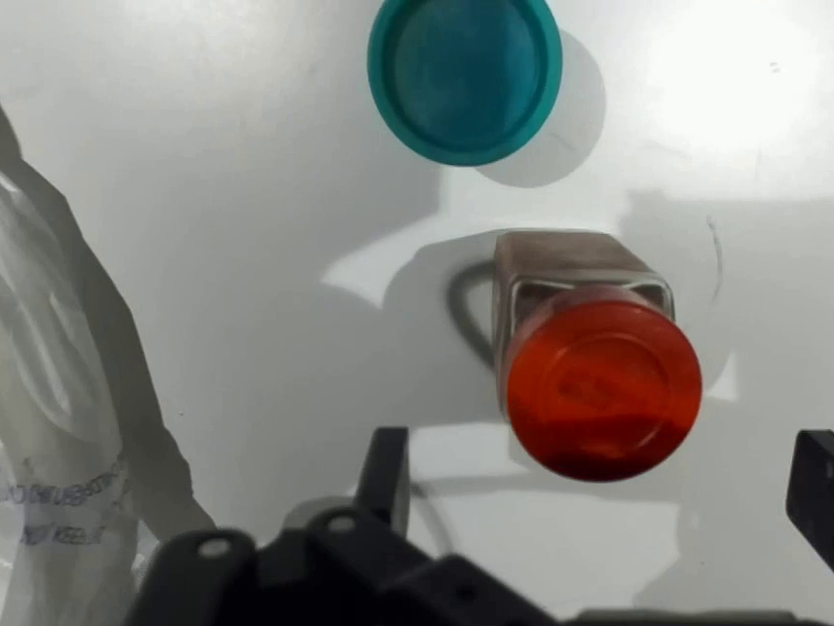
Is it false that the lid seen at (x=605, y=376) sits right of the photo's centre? no
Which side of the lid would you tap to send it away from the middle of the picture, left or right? left
